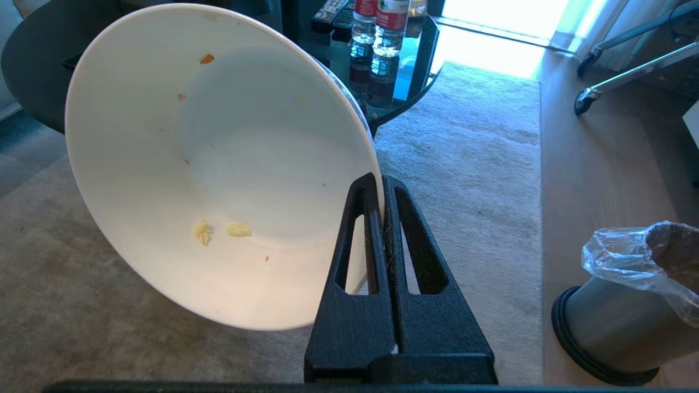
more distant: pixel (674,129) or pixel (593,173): Pixel (674,129).
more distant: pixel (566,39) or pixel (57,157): Pixel (566,39).
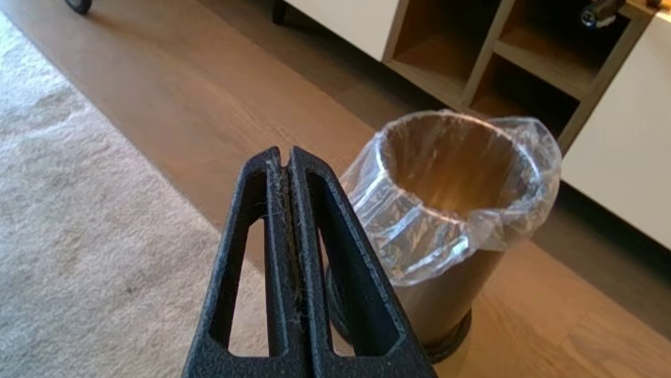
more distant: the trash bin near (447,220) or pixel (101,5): Pixel (101,5).
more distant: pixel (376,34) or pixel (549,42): Pixel (376,34).
